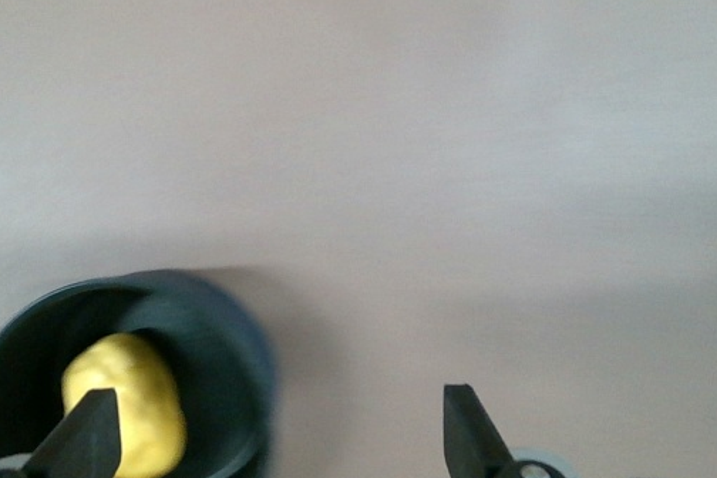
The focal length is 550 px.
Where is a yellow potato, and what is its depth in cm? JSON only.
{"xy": [123, 363], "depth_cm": 32.8}
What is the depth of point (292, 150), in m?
0.375
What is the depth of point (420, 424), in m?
0.369
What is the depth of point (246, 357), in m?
0.289
